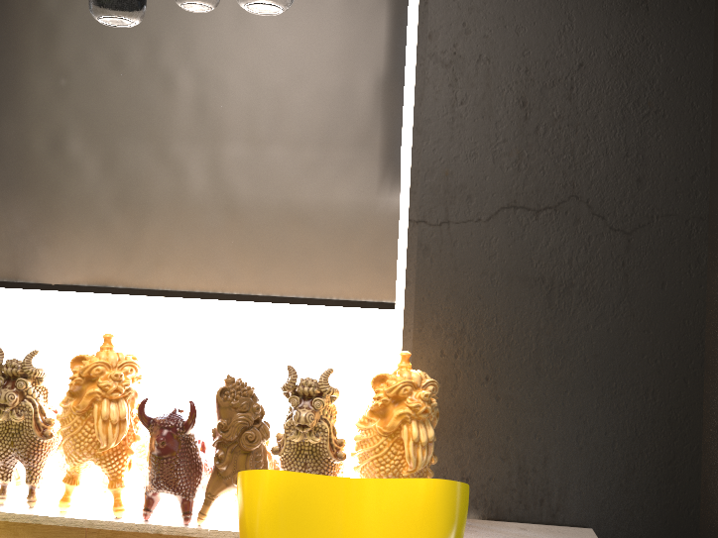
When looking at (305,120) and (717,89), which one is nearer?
(717,89)

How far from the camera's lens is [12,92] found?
3824 mm

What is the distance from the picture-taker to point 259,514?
2.37 m

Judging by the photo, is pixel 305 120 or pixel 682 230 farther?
pixel 305 120

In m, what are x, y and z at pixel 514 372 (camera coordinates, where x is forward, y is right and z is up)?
(3.42, 0.60, -0.40)

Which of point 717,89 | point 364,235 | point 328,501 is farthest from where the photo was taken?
point 364,235

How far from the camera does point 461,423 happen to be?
344 centimetres

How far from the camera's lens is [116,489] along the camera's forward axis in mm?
3152

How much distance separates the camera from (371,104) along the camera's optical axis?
3709 millimetres

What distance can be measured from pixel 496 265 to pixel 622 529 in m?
1.10

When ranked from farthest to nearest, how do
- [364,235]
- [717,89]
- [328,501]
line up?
1. [364,235]
2. [717,89]
3. [328,501]

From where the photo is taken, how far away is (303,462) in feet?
10.2

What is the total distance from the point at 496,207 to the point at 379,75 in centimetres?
79

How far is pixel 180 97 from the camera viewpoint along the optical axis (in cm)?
378

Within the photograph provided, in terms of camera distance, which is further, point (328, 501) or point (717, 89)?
point (717, 89)

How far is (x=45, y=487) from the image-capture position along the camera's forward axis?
11.5 feet

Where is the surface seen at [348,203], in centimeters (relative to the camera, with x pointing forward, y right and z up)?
(370, -4, 28)

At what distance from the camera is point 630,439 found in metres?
3.38

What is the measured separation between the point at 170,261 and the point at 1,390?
916 millimetres

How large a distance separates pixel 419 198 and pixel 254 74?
0.94 metres

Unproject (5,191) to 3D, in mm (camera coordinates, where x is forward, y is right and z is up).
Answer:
(3824, -1551, 340)

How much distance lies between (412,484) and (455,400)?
1057 mm

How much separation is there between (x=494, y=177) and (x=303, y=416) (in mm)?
1199
